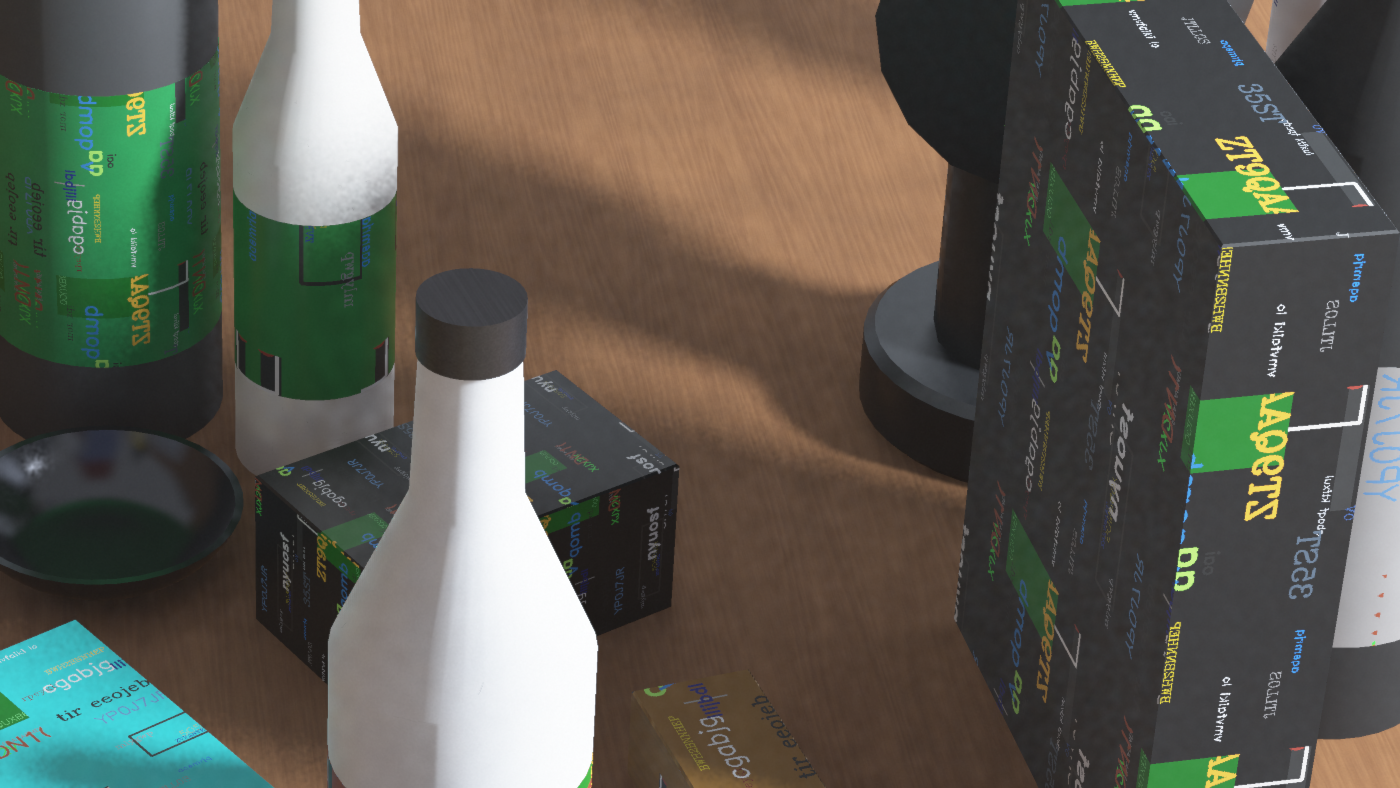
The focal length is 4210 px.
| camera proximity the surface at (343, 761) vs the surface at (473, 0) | The surface at (343, 761). |
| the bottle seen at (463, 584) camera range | 1.15 metres. |
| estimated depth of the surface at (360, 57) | 1.51 metres. |
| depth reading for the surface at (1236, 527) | 1.29 metres. |
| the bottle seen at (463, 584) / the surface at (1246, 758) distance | 0.31 metres. |
